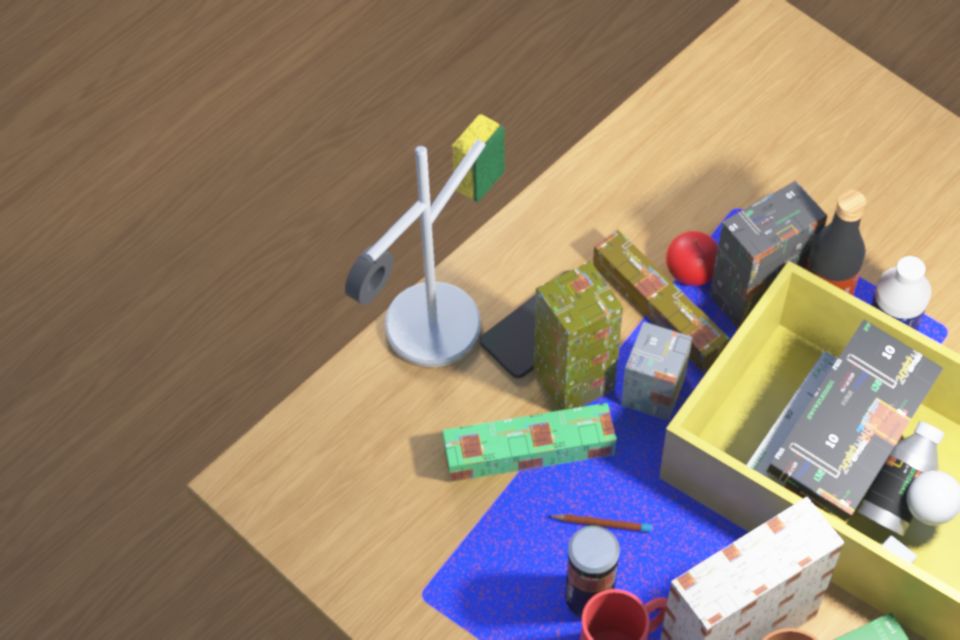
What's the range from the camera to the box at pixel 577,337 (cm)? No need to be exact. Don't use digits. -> Two hundred centimetres
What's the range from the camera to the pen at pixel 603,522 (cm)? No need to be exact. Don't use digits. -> Two hundred seven centimetres
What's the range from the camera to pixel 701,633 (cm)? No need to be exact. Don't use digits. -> One hundred eighty-three centimetres
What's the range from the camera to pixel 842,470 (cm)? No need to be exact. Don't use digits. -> One hundred ninety-seven centimetres
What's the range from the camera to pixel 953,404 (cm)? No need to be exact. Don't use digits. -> Two hundred eleven centimetres
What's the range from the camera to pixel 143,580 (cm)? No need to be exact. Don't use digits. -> Two hundred seventy-five centimetres
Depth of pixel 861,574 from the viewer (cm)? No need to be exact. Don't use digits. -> One hundred ninety-eight centimetres
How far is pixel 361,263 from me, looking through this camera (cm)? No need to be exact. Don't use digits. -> One hundred ninety-six centimetres
